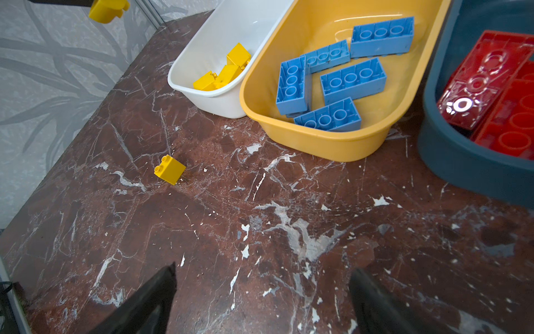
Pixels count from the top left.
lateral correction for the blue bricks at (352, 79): right
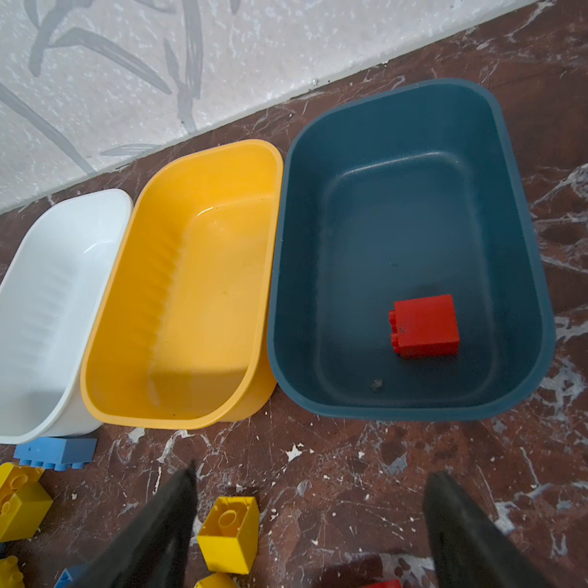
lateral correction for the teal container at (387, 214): right
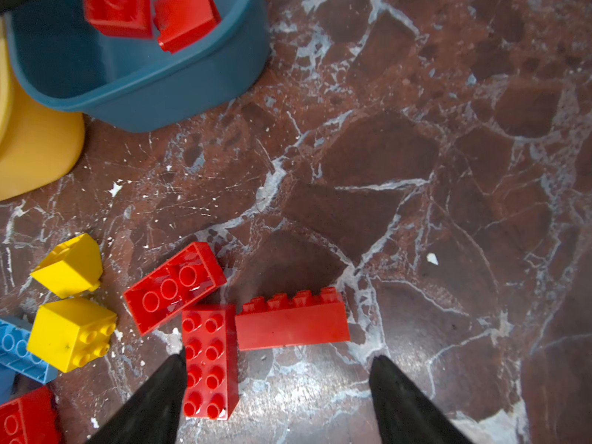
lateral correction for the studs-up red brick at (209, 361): left
